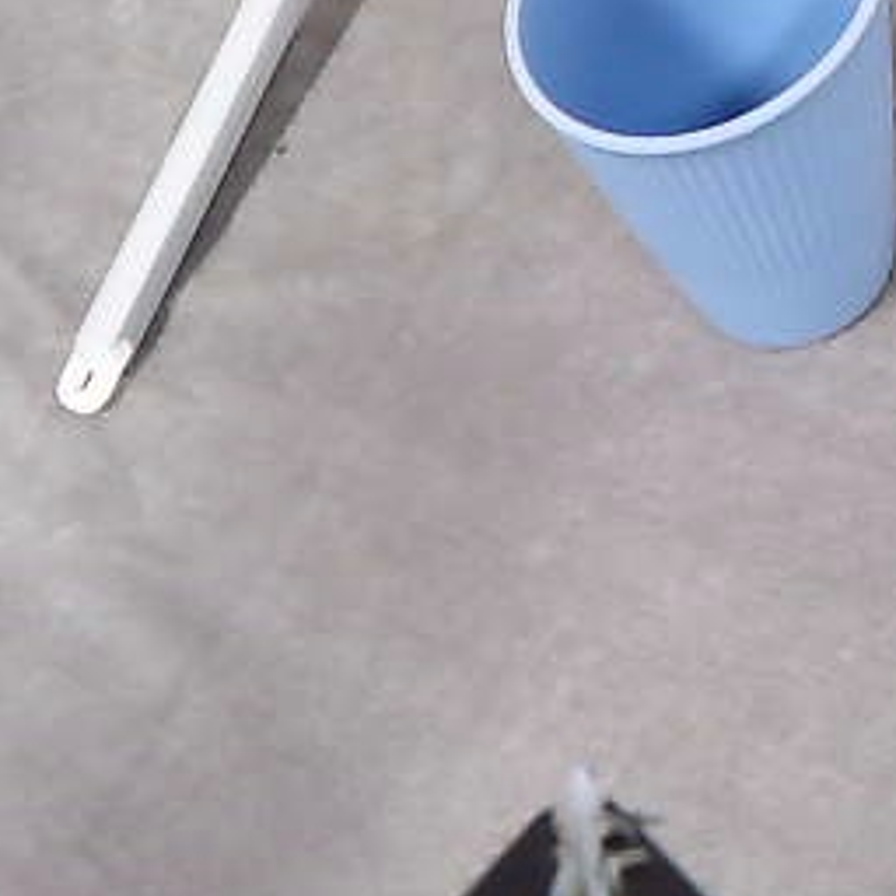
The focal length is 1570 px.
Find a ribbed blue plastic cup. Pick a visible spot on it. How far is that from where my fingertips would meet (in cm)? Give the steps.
Where the fingertips would meet: at (582, 849), depth ~ 13.4 cm
Ribbed blue plastic cup: at (701, 5), depth ~ 38.2 cm
Ahead = object depth - fingertip depth = 38.2 - 13.4 = 24.8 cm
Right of the fingertips ~ 2.8 cm
Down from the fingertips ~ -15.7 cm
Straight-line distance = sqrt(ahead**2 + right**2 + down**2) = sqrt(24.8**2 + 2.8**2 + (-15.7)**2) = 29.5 cm
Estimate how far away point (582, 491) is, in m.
0.419
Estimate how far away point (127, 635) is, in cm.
44.6
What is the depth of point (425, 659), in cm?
41.5
